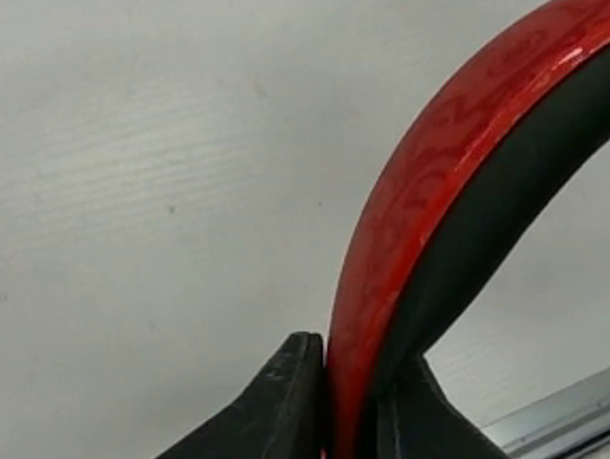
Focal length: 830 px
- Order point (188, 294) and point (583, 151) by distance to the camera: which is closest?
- point (583, 151)
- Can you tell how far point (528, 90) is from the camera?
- about 0.104 meters
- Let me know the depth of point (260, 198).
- about 0.428 meters
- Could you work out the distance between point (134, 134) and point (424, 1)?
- about 0.181 meters
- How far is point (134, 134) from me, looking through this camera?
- about 0.414 meters
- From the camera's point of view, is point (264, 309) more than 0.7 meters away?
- no
